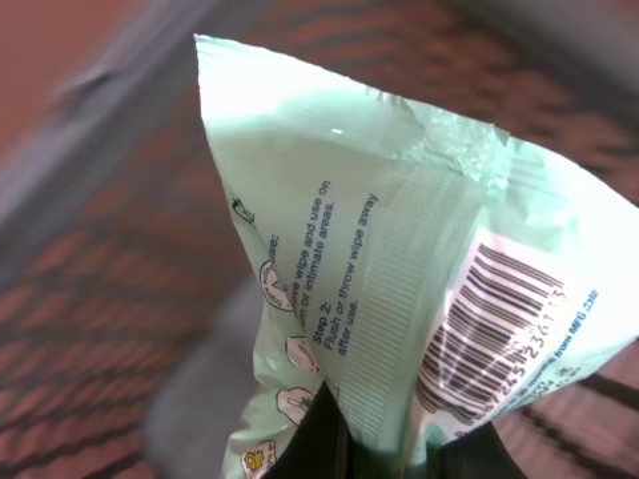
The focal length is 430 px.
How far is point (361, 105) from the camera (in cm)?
8.3
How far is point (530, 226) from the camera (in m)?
0.067
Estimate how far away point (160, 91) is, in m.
0.212
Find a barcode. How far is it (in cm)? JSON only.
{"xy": [487, 341], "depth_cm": 6.7}
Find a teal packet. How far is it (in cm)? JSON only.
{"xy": [467, 273], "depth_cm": 6.6}
